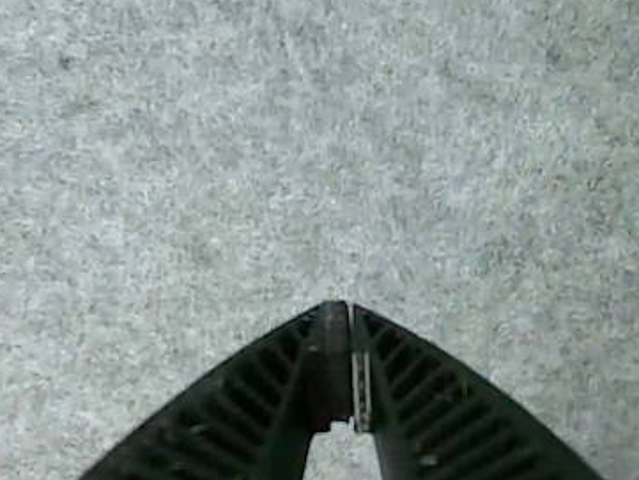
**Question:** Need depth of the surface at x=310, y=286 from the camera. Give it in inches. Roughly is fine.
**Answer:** 11in

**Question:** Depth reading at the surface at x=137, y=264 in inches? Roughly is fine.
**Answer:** 10in

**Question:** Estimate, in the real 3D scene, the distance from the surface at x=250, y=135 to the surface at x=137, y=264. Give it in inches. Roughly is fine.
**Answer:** 2in

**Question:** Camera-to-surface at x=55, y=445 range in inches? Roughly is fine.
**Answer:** 11in

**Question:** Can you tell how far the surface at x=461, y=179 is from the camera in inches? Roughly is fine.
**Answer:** 10in

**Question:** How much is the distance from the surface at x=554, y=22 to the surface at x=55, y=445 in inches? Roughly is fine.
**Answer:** 8in

